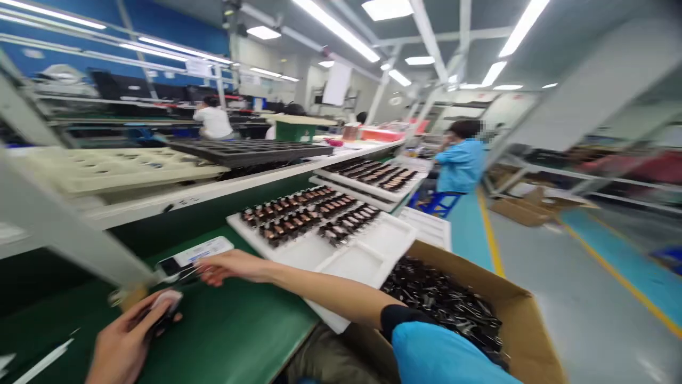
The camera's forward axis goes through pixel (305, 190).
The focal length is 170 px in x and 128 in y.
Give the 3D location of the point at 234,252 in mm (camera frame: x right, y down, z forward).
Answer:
(-145, 169, 340)

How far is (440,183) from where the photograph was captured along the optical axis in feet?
5.711

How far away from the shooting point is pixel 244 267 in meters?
0.302

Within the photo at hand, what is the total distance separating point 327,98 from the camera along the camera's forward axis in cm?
115.6

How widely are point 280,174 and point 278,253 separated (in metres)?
0.296

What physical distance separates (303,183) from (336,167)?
1.321 ft

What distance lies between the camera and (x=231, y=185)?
1.395 ft

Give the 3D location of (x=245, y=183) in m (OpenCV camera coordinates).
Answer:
(-0.163, -0.023, 0.450)

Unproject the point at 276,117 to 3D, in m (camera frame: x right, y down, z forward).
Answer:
(-0.132, -0.441, 0.768)

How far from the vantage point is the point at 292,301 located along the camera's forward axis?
38.7cm

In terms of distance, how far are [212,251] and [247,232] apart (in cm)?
10.3

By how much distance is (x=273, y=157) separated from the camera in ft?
1.409

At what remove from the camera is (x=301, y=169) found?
0.577m

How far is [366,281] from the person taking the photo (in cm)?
38.8

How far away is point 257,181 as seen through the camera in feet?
1.559

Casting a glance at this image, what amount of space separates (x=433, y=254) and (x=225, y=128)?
2930mm
